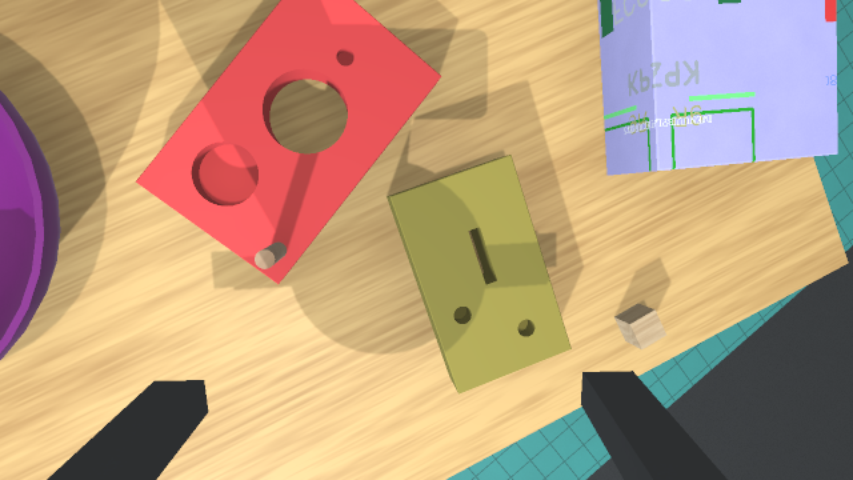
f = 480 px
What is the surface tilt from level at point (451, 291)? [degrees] 0
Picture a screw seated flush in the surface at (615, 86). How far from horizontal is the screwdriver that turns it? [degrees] 0
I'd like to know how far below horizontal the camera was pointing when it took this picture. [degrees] 80
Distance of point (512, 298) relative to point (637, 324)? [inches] 3
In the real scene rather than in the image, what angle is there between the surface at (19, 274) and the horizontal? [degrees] 34
